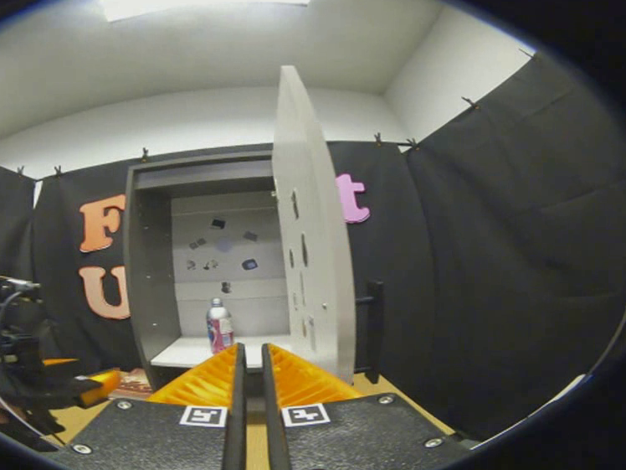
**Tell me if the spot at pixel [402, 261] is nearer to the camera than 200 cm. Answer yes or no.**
Yes.

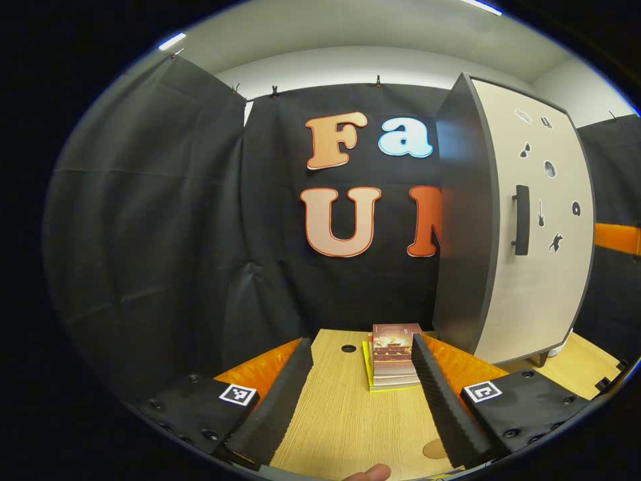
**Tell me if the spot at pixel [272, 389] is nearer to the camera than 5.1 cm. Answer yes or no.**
No.

